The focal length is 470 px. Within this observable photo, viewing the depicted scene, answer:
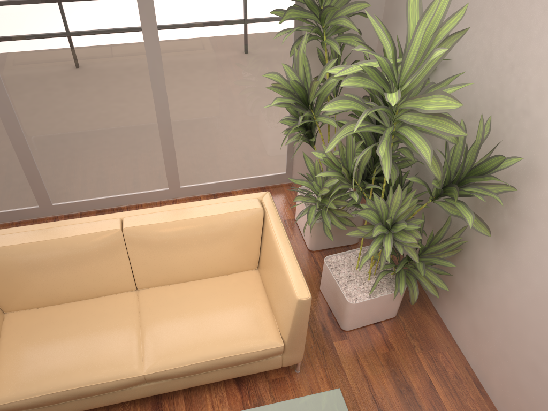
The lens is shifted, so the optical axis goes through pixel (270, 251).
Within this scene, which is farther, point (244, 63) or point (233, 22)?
point (244, 63)

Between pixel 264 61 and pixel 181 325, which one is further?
pixel 264 61

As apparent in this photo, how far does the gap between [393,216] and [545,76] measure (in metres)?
0.88

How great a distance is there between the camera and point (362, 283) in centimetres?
309

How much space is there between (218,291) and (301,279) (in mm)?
640

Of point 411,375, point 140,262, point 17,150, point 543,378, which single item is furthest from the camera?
point 17,150

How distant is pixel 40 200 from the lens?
3.72 meters

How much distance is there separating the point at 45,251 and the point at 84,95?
1272mm

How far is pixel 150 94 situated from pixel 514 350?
2828 millimetres

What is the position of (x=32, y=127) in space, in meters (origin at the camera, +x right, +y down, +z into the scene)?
(-1.66, -0.86, 3.29)

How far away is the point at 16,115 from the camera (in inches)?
126

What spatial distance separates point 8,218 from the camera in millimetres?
3759

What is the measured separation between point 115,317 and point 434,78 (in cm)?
237

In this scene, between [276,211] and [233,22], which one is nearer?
[276,211]

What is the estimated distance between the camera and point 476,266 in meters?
2.77

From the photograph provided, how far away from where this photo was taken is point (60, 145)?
343 centimetres

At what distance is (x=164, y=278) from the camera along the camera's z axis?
9.27ft

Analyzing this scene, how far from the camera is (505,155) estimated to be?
7.82 feet

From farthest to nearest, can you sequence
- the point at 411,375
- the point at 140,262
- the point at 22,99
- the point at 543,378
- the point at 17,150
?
1. the point at 17,150
2. the point at 22,99
3. the point at 411,375
4. the point at 140,262
5. the point at 543,378

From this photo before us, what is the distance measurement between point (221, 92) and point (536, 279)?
240 cm

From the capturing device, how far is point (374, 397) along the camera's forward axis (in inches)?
112

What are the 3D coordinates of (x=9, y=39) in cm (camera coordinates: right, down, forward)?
(-159, -128, 287)

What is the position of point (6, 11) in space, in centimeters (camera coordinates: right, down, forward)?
(-154, -140, 276)
